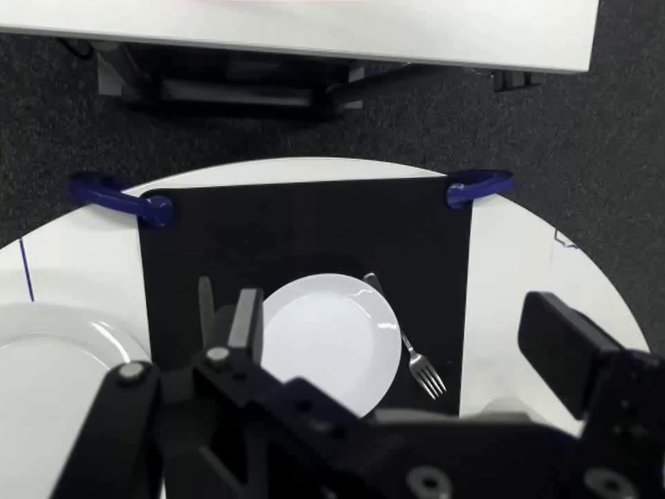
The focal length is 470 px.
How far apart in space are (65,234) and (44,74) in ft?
2.606

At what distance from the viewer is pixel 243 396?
0.315ft

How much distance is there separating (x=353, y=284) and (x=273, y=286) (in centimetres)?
8.9

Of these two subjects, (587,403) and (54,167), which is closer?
(587,403)

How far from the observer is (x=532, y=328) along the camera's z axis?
158mm

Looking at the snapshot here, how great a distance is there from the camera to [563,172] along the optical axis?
1557 mm

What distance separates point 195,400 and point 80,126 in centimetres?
115.2

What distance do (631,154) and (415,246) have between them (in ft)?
4.632

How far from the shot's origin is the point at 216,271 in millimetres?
490

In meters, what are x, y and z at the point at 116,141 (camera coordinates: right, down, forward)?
(-0.515, -0.257, 1.096)

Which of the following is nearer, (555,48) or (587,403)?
(587,403)

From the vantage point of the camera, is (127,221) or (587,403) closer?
(587,403)

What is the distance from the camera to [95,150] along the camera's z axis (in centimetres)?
108.4

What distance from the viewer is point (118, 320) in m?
0.471

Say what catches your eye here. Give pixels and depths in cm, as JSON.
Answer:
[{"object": "fork", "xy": [417, 361], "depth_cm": 59.0}, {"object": "small white plate", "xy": [332, 339], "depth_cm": 54.6}, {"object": "black mat", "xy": [305, 229], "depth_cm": 51.1}]

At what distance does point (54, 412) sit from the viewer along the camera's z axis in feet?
1.522

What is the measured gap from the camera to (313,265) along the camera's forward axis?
0.522m

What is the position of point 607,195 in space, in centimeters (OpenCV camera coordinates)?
(89.8, -17.9, 162.8)
